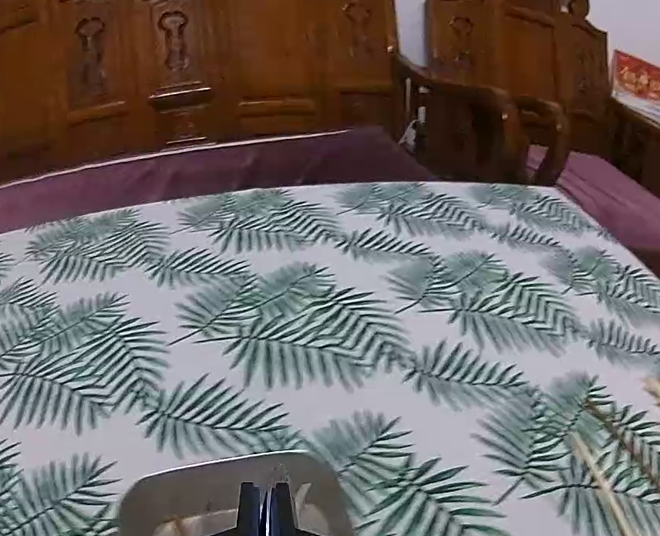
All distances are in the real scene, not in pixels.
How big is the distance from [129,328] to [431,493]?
300mm

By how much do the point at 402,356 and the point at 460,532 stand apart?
6.44 inches

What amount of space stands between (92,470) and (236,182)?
2.571ft

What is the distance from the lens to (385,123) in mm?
1308

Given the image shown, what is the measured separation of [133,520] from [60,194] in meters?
0.968

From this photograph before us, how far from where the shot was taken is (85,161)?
1140mm

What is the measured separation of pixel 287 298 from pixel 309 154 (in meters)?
0.743

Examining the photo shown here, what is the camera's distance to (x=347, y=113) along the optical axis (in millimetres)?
1277

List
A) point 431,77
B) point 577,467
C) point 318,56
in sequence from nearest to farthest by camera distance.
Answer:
point 577,467 < point 431,77 < point 318,56

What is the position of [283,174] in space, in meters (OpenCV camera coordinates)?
(-0.096, -0.205, 1.020)

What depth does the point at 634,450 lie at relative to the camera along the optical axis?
322mm

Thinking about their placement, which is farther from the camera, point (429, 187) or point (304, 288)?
point (429, 187)

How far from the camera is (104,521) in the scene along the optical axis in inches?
9.72

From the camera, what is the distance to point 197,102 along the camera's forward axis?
1179 mm

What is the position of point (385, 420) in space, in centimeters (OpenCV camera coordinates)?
(4.2, 11.1, 33.7)

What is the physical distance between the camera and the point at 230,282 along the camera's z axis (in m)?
0.474

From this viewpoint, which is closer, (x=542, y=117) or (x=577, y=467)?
(x=577, y=467)

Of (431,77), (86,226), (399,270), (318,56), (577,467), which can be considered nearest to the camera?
(577,467)

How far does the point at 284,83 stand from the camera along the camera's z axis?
4.000 ft

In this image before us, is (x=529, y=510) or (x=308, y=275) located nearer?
(x=529, y=510)

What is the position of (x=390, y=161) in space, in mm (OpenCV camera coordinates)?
(147, -258, 1116)

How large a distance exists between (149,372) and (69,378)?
7.4cm

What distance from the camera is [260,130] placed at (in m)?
1.238
